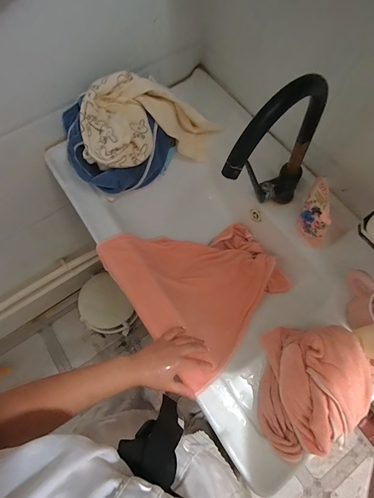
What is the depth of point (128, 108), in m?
0.545
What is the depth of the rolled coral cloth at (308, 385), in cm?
46.5
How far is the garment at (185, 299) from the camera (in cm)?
60.6
